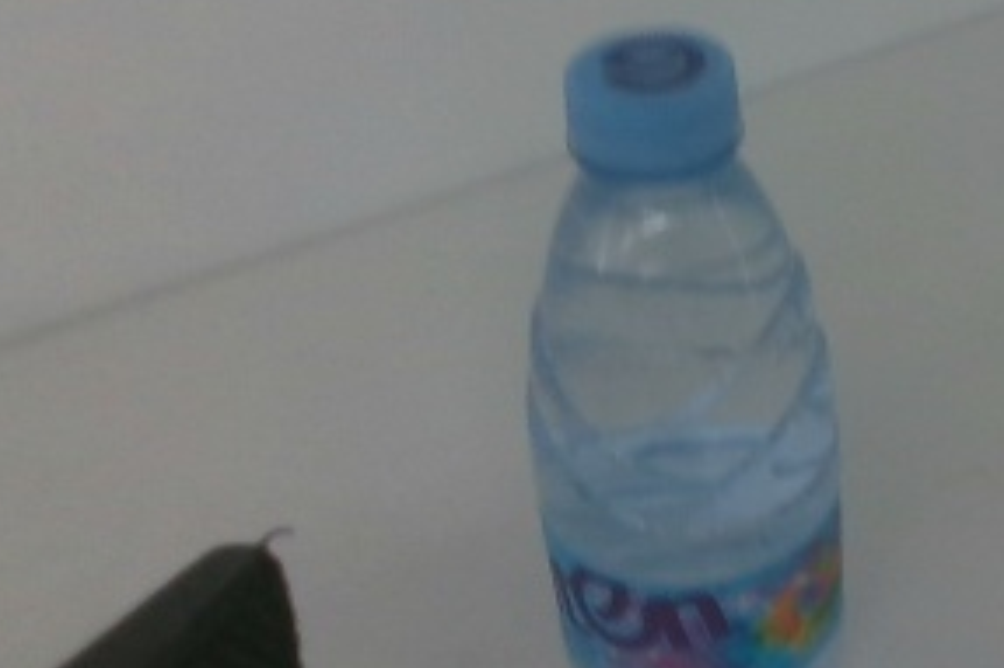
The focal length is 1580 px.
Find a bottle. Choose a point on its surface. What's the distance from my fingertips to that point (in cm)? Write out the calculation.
Where the fingertips would meet: pixel (781, 653), depth: about 11.9 cm
Bottle: pixel (676, 386), depth: about 29.4 cm
Ahead = object depth - fingertip depth = 29.4 - 11.9 = 17.5 cm
Right of the fingertips: about -1.4 cm
Down from the fingertips: about -0.4 cm
Distance = sqrt(ahead^2 + right^2 + down^2) = sqrt(17.5^2 + (-1.4)^2 + (-0.4)^2) = 17.6 cm
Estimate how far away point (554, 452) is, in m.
0.303
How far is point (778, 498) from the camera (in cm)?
31.5
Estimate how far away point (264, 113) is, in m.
0.502
